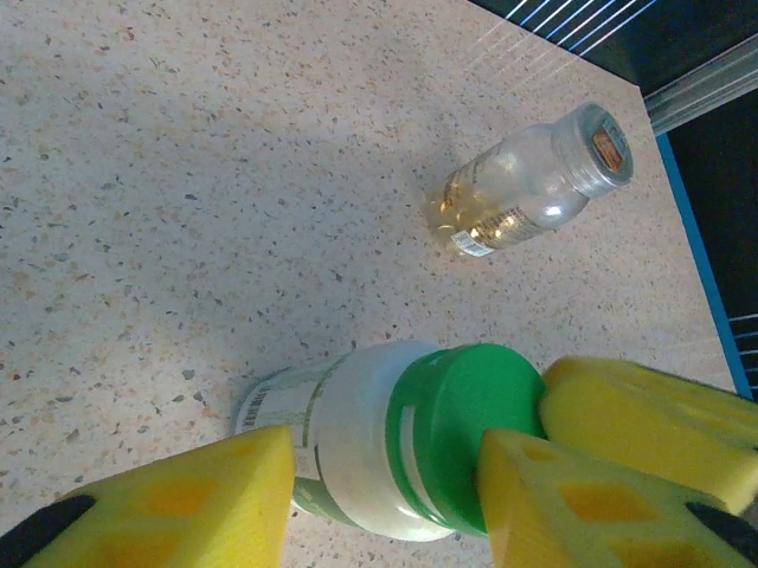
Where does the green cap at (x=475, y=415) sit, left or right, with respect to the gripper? right
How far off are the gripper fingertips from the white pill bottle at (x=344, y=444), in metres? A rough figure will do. 0.03 m
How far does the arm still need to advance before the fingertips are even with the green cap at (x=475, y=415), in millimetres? 9 mm
